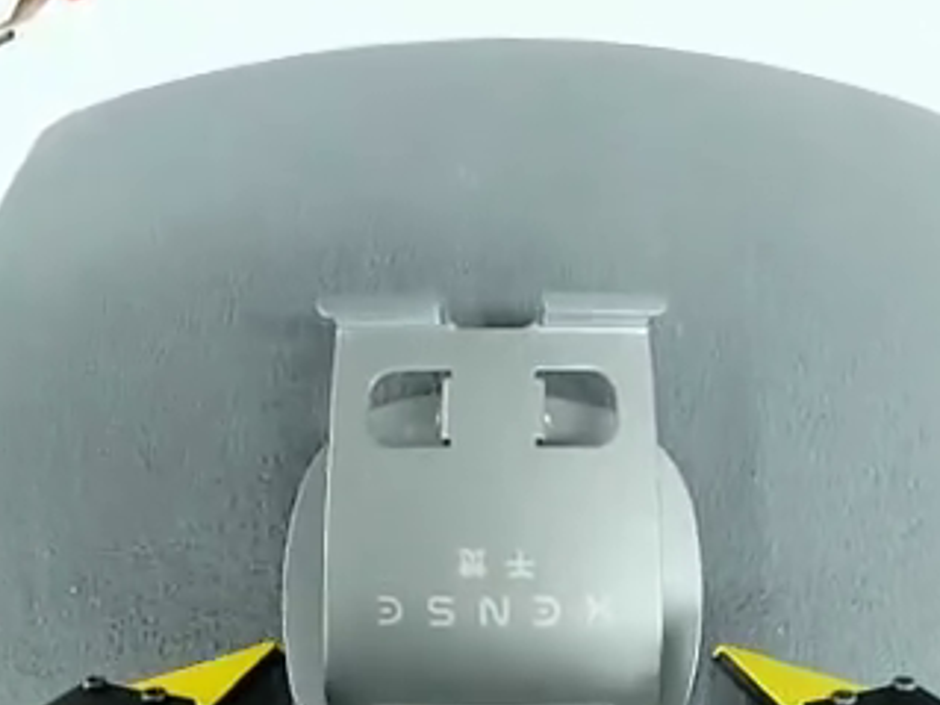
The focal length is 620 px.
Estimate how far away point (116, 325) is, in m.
0.13
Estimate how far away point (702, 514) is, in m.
0.12
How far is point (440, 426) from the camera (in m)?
0.11
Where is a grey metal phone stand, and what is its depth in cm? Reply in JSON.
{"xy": [493, 582], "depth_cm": 10.1}
